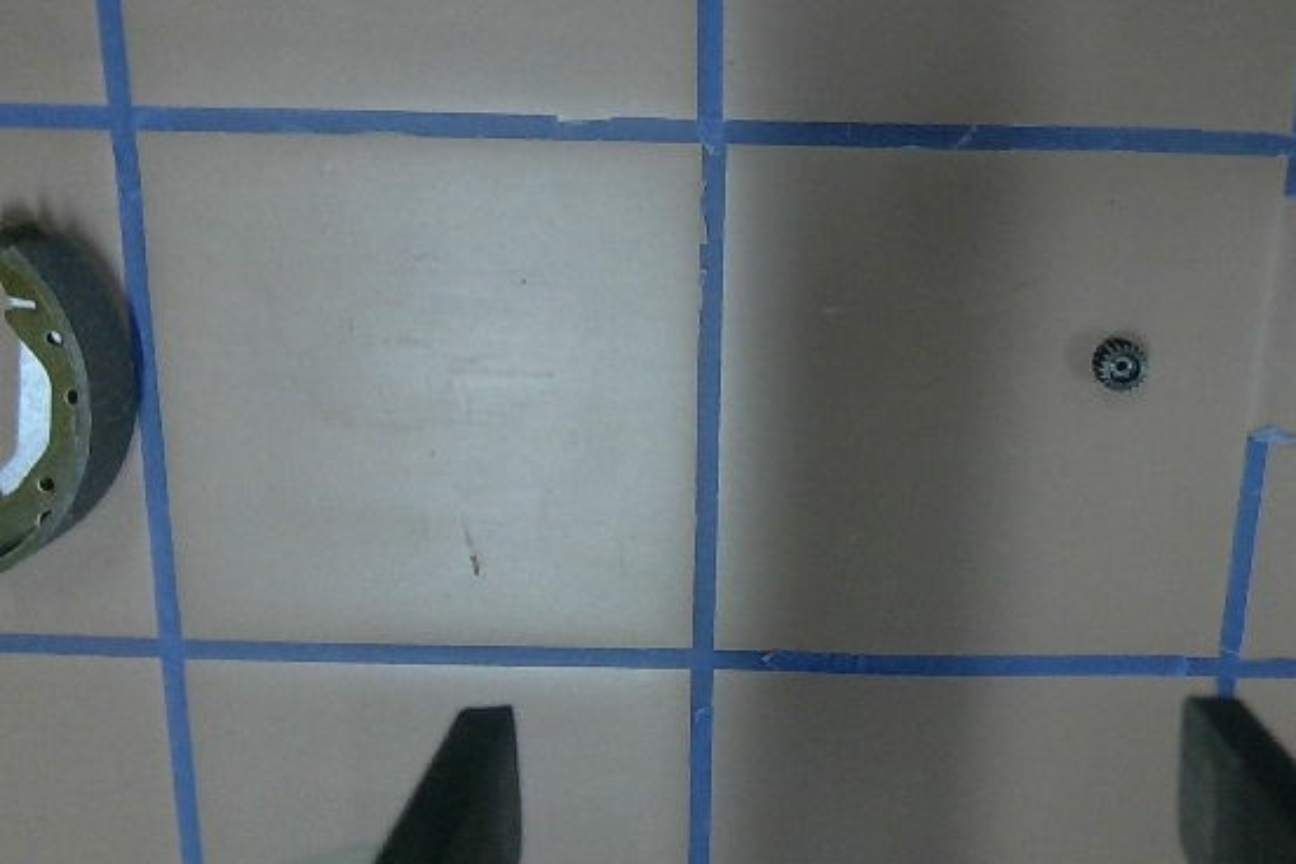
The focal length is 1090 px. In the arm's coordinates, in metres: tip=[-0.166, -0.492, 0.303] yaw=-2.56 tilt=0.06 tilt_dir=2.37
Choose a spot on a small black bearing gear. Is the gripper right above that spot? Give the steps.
Small black bearing gear: pixel (1118, 362)
Going straight down, the gripper lands at: (781, 344)
Error right in the image ≈ 0.142 m
Error up in the image ≈ -0.011 m
Image right, in the arm's axes = (cos(yaw), sin(yaw)) = (cos(-2.56), sin(-2.56)) = (-0.836, -0.549)
Image up, in the arm's axes = (-sin(yaw), cos(yaw)) = (0.549, -0.836)
Move = error right × image right + error up × image up = 0.142 × (-0.836, -0.549) + (-0.011) × (0.549, -0.836) = (-0.125, -0.069) m
Goal = tip + move = (-0.166, -0.492) + (-0.125, -0.069) = (-0.291, -0.561) m
Length of the move = √((-0.125)² + (-0.069)²) = 0.143 m
Lined up (within 0.02 m)? 0.143 ≥ 0.02, so no
